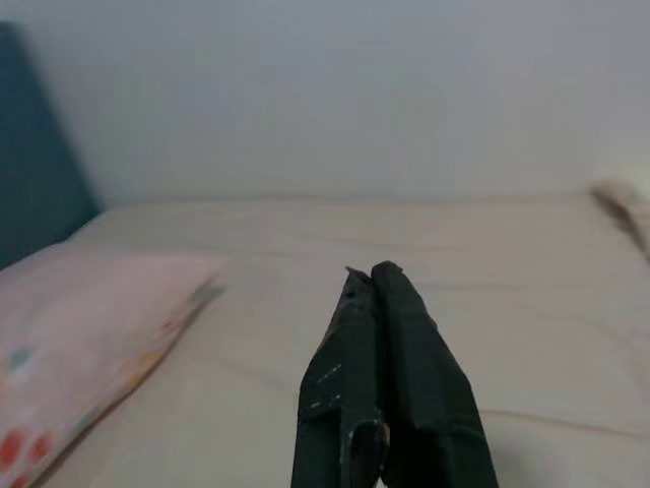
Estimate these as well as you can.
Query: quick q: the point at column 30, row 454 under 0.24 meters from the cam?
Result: No
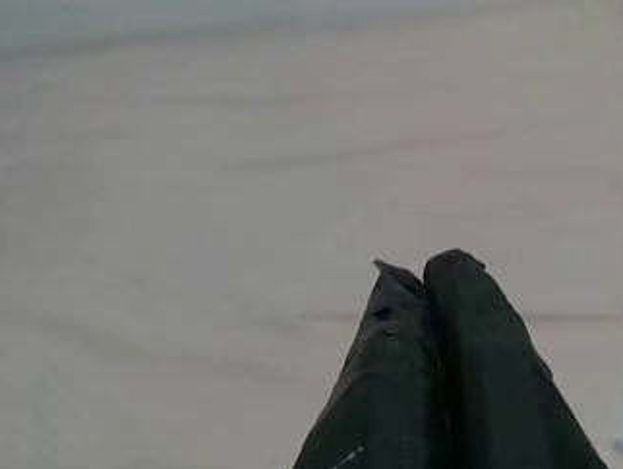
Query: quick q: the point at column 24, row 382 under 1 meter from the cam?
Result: Yes
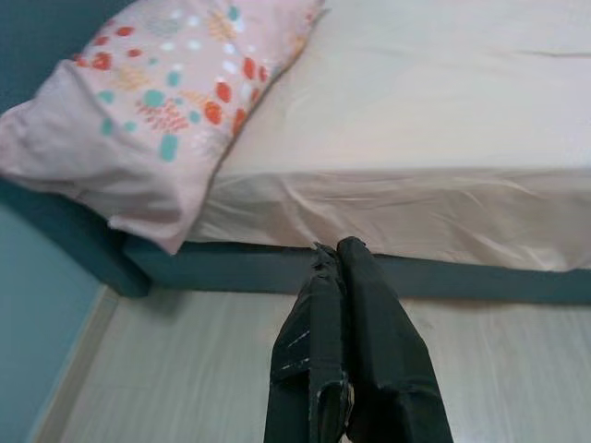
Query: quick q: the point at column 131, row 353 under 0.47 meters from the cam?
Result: No
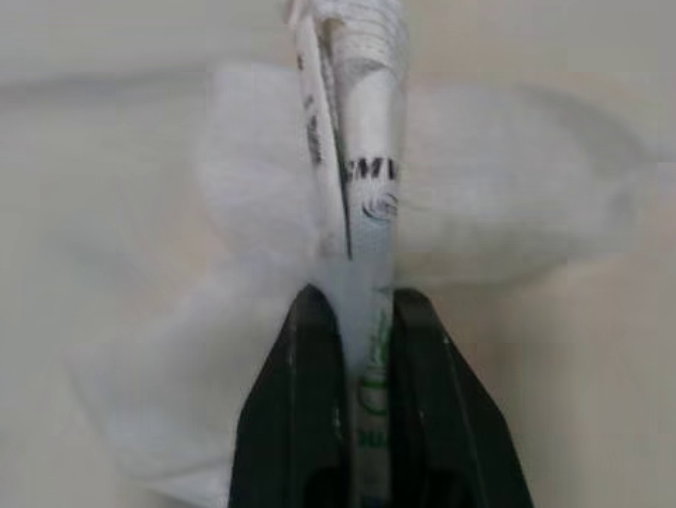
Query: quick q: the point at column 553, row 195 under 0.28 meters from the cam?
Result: Yes
